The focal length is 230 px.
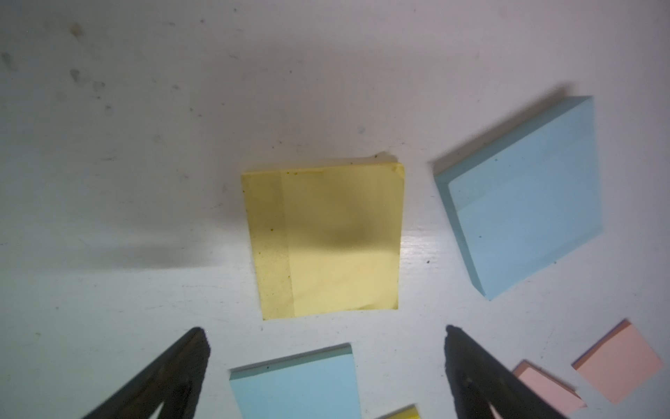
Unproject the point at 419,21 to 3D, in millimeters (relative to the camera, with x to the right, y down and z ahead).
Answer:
(37, -72, 98)

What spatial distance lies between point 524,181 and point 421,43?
0.08 m

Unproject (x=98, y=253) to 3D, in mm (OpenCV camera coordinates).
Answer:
(-113, 21, 114)

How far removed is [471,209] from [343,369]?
12.4cm

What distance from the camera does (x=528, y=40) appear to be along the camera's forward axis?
4.12 inches

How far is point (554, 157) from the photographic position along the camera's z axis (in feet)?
0.39

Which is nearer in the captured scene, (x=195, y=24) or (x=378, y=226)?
(x=195, y=24)

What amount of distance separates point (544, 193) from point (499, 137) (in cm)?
3.8

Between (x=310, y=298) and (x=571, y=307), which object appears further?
(x=571, y=307)

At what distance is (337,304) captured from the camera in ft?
0.44

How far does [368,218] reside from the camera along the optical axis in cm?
12.1

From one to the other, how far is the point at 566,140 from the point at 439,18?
0.09 meters

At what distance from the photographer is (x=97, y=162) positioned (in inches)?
3.98

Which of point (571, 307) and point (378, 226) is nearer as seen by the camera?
point (378, 226)

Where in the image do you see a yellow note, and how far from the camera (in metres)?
[325,239], 0.124 metres

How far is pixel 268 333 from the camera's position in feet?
0.46

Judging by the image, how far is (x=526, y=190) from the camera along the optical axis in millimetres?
121

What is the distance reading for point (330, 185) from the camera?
0.12m
